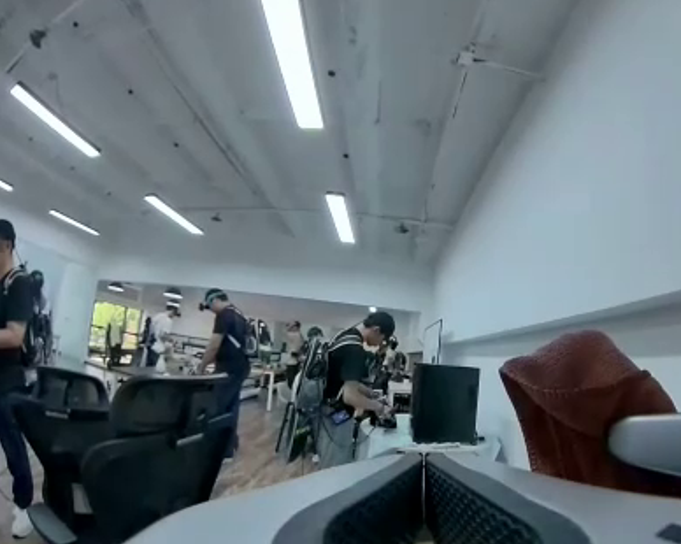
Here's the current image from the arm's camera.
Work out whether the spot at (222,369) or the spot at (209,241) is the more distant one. spot at (209,241)
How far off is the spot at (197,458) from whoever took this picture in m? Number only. 0.66
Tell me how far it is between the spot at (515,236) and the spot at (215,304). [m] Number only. 2.82
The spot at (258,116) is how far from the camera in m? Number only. 2.82
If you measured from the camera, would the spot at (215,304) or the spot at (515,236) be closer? spot at (515,236)
